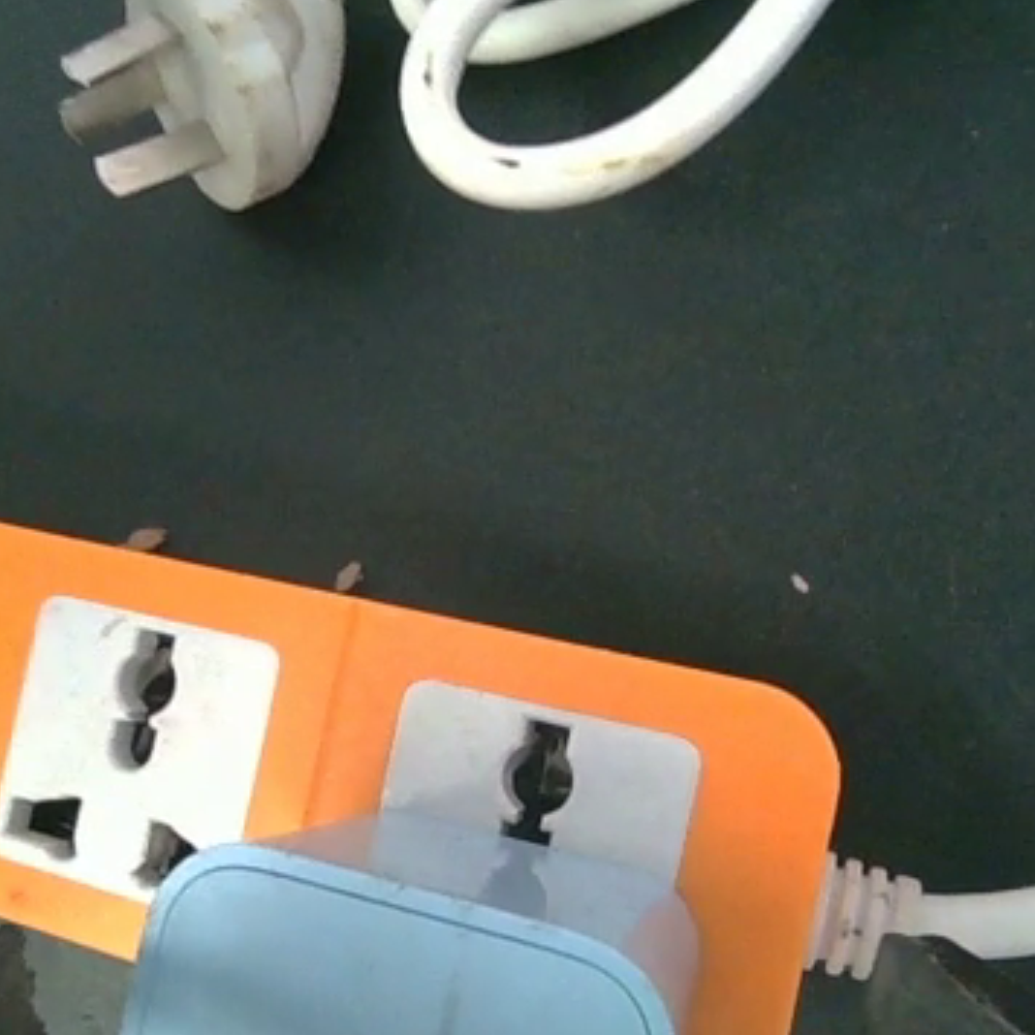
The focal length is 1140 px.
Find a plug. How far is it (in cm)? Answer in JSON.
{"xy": [228, 47], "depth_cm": 15.1}
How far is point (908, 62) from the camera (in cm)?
15.4
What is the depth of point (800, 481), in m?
0.151
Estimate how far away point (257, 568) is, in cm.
17.1
